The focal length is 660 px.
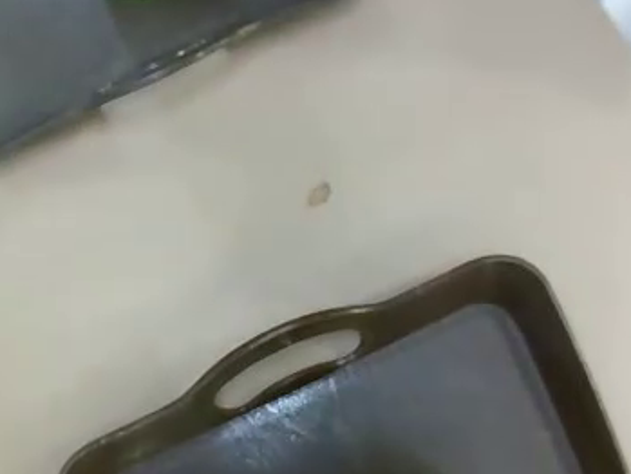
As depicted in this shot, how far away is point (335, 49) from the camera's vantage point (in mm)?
388

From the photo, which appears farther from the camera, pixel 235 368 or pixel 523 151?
pixel 523 151

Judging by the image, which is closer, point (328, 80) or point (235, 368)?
point (235, 368)

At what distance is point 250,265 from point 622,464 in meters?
0.23

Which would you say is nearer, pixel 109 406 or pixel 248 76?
pixel 109 406

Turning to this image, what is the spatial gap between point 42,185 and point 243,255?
13.0 cm

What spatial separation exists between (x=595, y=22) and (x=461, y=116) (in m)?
0.13

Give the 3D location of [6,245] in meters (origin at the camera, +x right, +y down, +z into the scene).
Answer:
(-0.182, 0.002, 0.359)

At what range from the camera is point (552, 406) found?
1.111ft

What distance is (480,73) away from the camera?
1.266ft

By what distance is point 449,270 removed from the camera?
358 mm

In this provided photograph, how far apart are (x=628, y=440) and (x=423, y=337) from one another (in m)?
0.14

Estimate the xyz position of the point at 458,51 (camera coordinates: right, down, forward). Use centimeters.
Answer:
(8.9, -11.4, 38.9)

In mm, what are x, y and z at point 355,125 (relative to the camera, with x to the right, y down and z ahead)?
(24, -64, 377)

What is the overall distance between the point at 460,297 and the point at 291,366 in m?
0.10

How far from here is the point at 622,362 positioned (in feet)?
1.14

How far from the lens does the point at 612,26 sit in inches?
15.59

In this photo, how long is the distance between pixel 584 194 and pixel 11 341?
0.35 meters

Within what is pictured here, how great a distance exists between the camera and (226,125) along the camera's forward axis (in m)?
0.38

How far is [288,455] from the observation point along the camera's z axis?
13.11 inches

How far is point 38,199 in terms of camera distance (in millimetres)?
366
